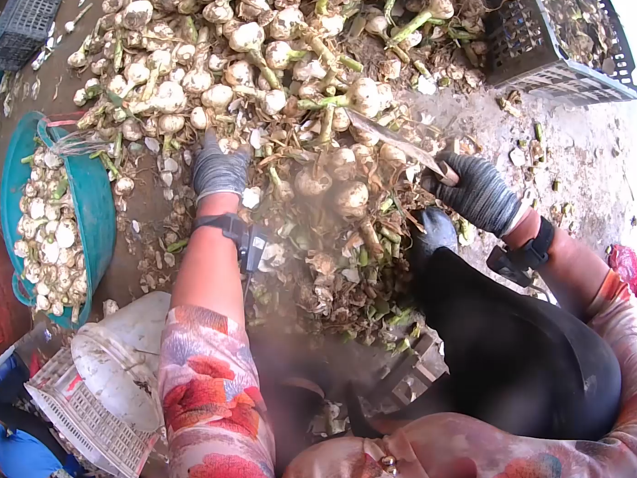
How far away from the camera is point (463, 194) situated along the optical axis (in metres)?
0.301

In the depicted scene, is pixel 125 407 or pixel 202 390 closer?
pixel 202 390

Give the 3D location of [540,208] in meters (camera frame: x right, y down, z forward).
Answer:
(0.495, -0.077, 0.482)

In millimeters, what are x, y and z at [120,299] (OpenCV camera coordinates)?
(-565, 164, 643)

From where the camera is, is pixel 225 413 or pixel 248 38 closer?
pixel 225 413

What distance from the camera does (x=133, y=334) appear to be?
16.71 inches

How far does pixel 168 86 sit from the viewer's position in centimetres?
37.8

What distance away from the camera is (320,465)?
0.605 feet

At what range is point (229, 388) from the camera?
0.762 feet

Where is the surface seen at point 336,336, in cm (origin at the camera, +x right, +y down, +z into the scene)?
(4.0, 21.6, 59.7)

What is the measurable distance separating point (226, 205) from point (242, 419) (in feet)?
0.830

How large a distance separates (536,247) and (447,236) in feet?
0.746

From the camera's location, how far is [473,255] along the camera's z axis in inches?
20.82

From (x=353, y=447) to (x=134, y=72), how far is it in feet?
2.065

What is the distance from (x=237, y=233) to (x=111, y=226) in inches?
17.02

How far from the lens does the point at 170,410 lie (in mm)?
198

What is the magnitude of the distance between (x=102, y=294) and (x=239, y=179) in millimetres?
658

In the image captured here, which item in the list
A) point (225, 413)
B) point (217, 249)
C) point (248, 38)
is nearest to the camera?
point (225, 413)

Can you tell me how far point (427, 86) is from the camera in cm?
44.3

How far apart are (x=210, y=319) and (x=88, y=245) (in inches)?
14.61

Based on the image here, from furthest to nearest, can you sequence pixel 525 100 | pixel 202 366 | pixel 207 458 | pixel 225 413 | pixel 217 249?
pixel 525 100 → pixel 217 249 → pixel 202 366 → pixel 225 413 → pixel 207 458

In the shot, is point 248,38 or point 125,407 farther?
point 125,407

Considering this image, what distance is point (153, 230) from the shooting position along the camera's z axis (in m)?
0.569
